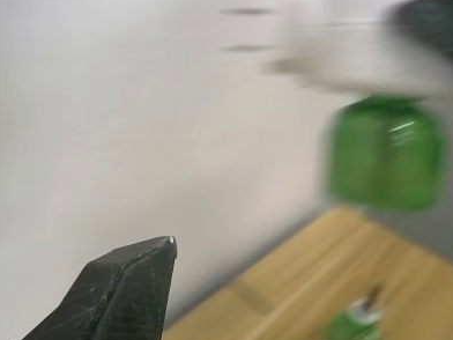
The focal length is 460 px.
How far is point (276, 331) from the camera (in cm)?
36.7
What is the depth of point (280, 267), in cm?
44.1
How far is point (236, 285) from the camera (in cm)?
40.7
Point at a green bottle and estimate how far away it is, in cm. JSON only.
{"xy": [385, 153], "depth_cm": 14.4}
